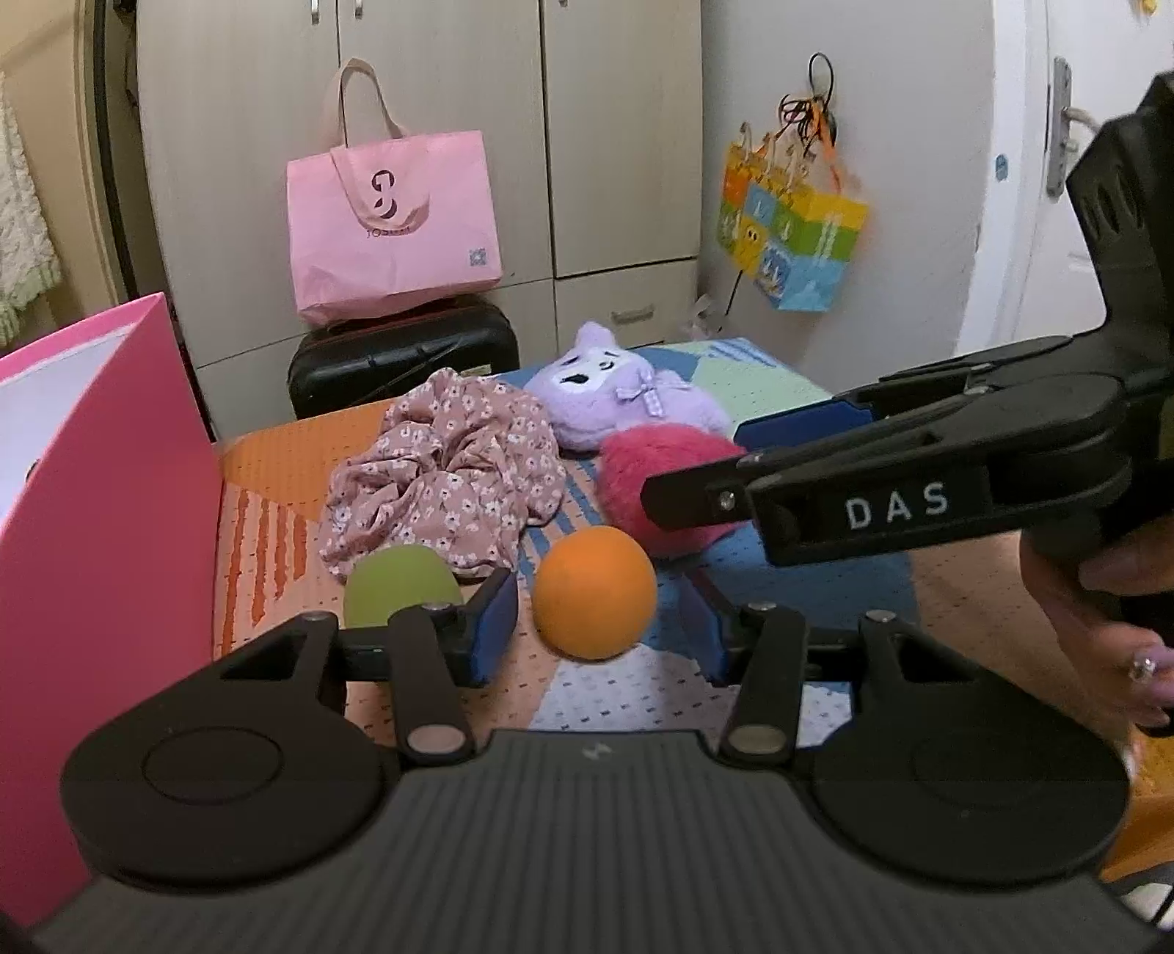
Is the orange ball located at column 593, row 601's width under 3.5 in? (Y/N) Y
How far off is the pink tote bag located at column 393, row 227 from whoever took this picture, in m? about 0.73 m
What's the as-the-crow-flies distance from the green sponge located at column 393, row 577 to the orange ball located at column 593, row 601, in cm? about 6 cm
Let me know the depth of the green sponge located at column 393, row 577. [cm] about 16 cm
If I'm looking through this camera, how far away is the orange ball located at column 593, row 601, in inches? about 6 in
